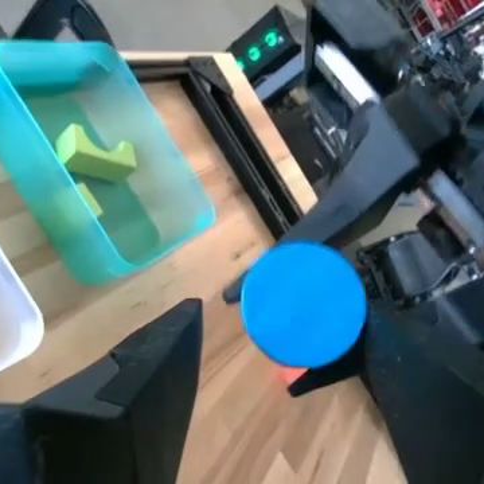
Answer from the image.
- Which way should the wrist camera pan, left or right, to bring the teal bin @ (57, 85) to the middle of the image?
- Left.
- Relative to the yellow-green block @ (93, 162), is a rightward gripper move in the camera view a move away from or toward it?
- Away from.
